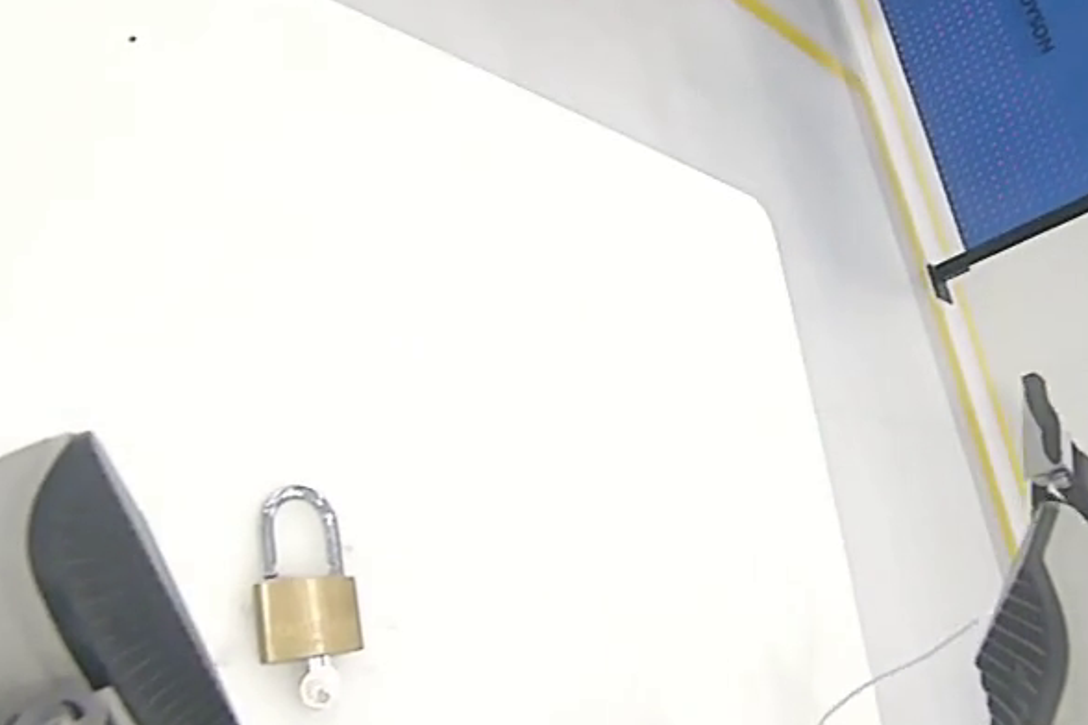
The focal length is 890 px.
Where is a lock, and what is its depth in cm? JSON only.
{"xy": [306, 611], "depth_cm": 37.9}
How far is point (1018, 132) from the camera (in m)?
2.868
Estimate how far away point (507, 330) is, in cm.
52.8
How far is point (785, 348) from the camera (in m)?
0.769
